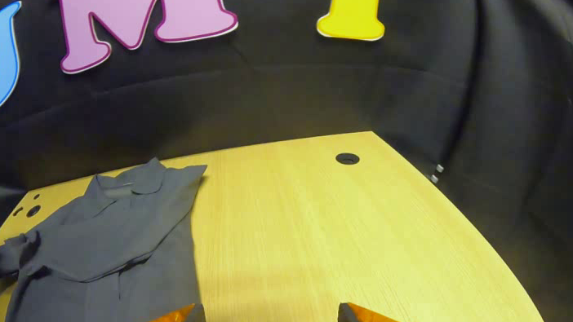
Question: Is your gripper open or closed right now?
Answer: Your gripper is open, with a wide gap between its two fingers.

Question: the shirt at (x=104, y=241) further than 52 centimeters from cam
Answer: no

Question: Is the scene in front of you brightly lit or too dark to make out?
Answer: Brightly lit

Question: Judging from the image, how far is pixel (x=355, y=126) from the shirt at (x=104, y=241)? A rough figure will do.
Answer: around 64 centimeters

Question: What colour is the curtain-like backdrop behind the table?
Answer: Black

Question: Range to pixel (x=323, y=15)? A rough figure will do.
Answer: around 44 centimeters

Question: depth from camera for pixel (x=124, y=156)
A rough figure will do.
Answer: around 57 centimeters

